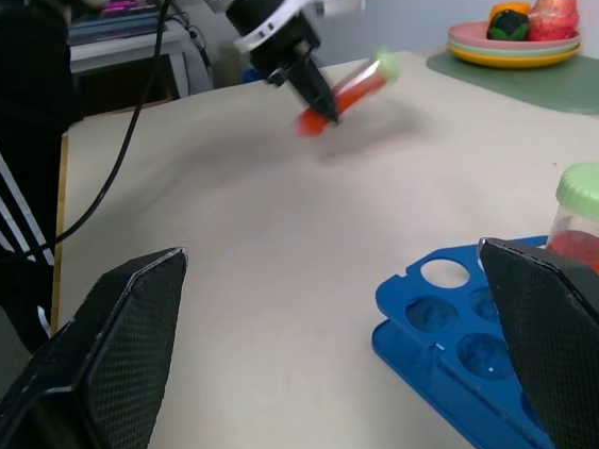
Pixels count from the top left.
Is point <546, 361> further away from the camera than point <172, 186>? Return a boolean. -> false
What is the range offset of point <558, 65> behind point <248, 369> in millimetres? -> 407 mm
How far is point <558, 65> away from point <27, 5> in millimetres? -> 717 mm
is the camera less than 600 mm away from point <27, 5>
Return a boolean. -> true
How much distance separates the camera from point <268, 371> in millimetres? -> 260 mm
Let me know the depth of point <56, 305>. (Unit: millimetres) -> 319 mm
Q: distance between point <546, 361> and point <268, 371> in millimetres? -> 207 mm
